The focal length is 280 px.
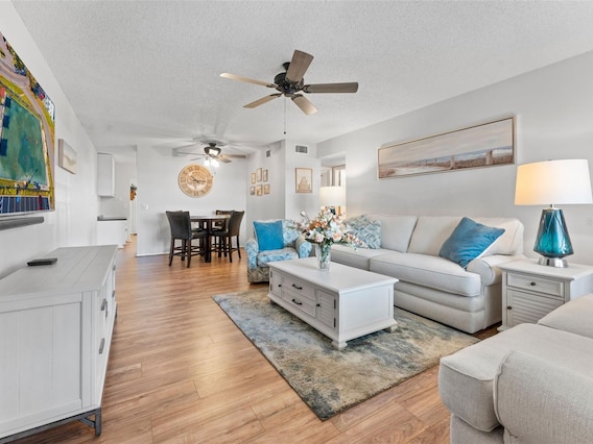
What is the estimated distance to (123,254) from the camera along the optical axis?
6.19 metres

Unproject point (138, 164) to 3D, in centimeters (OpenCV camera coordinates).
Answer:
(-346, -126, 603)

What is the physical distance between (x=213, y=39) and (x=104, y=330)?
2.25m

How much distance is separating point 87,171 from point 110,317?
3.70 meters

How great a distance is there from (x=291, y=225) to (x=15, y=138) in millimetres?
3113

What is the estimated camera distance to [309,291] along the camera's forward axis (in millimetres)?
2431

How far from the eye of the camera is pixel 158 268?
4.80 m

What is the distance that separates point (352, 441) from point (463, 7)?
267 cm

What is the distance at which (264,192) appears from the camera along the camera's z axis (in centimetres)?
650

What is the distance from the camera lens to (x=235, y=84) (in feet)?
9.97

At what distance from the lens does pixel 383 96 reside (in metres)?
3.41

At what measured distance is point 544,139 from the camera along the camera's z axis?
9.06ft

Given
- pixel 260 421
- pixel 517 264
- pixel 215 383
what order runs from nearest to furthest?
pixel 260 421 → pixel 215 383 → pixel 517 264

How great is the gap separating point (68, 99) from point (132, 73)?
1.25 m

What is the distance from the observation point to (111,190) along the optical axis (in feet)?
22.1

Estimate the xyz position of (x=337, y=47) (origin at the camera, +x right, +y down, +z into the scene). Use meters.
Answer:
(0.34, -1.45, 2.34)

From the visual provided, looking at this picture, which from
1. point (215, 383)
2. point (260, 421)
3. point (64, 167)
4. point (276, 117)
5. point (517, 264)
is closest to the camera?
point (260, 421)

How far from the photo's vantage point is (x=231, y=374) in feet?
5.87

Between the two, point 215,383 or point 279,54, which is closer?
point 215,383

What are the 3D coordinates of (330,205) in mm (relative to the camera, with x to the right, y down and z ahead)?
(602, -288, 5019)

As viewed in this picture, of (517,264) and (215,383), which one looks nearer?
(215,383)

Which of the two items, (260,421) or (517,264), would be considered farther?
(517,264)

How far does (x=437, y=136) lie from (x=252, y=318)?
10.5 feet
